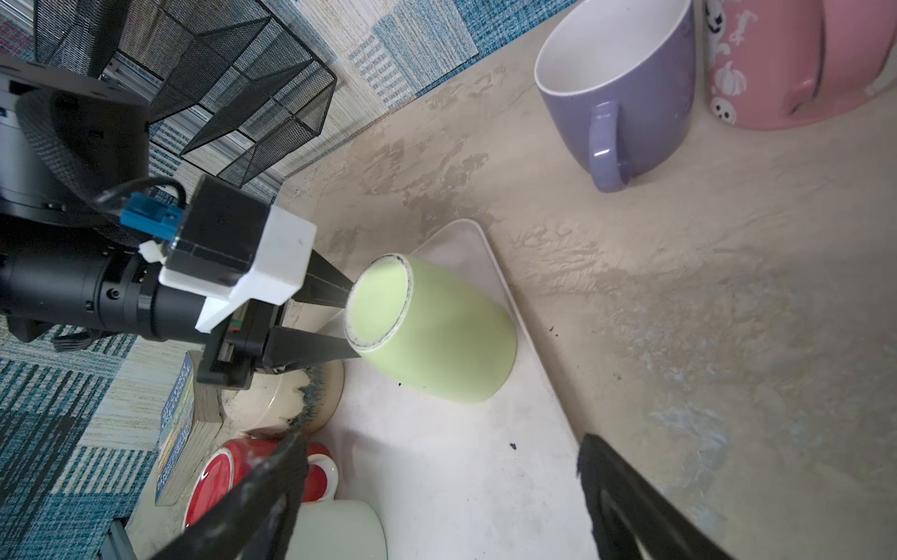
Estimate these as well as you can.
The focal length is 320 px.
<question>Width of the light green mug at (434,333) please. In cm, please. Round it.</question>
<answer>7 cm</answer>
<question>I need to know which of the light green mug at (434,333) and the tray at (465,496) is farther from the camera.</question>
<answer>The tray</answer>
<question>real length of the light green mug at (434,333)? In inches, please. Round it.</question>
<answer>5 in</answer>
